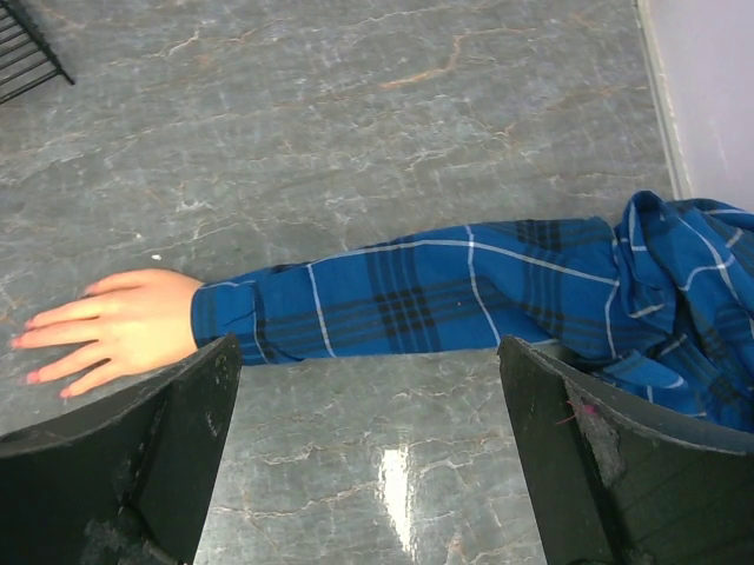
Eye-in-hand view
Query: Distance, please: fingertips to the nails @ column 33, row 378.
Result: 35.6 centimeters.
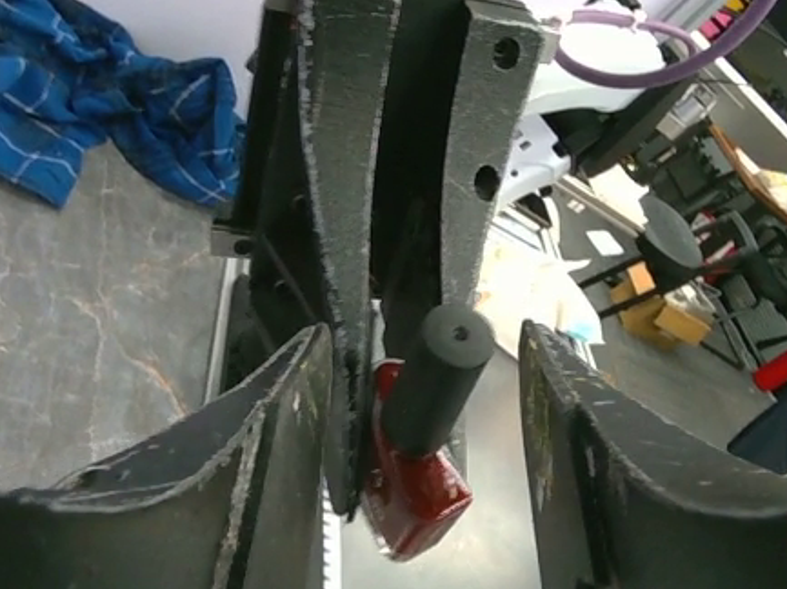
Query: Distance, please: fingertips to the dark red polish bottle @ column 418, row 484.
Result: 3.3 centimeters.
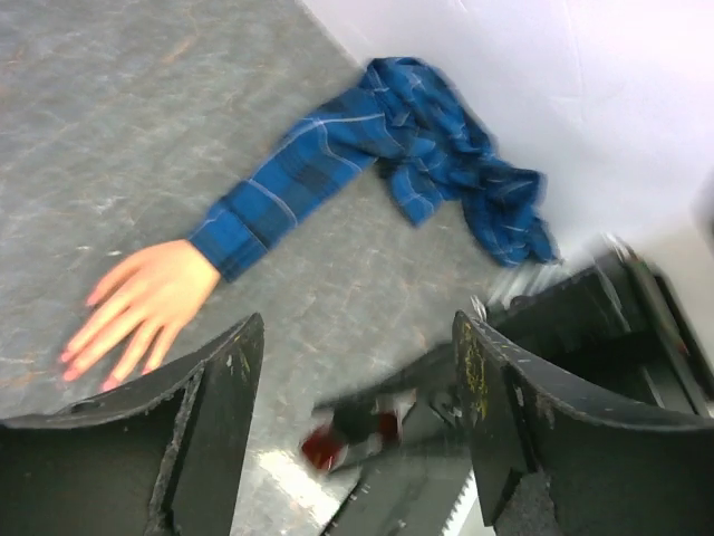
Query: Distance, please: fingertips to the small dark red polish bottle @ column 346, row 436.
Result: 4.7 centimeters.
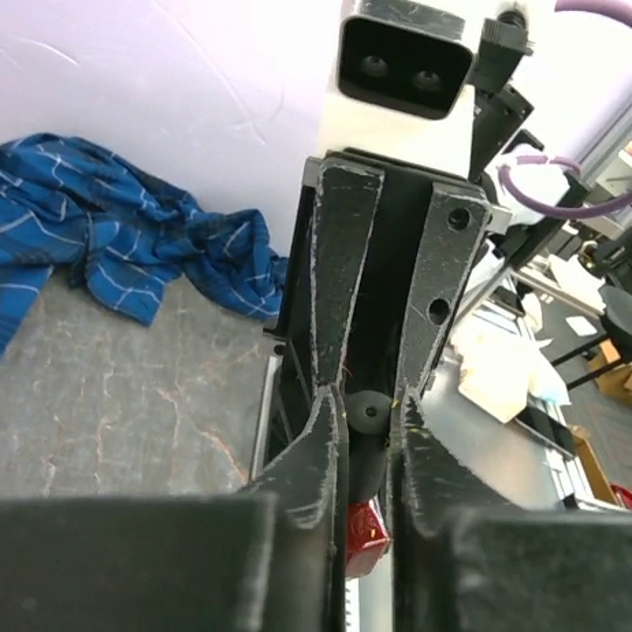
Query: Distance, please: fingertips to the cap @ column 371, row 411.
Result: 0.9 centimeters.
